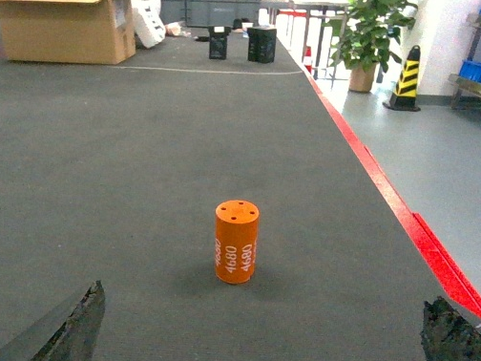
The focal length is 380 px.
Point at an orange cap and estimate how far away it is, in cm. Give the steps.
Pixel: (236, 241)
Opposite edges: (237, 200), (237, 284)
Apparent span = 284 - 200 = 84 px
Physical span ≈ 8.9 cm
Depth = focal length * physical span / apparent span = 380 * 8.9 / 84 = 40.3 cm
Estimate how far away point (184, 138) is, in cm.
79.2
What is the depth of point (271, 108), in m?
0.995
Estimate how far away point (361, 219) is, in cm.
52.9
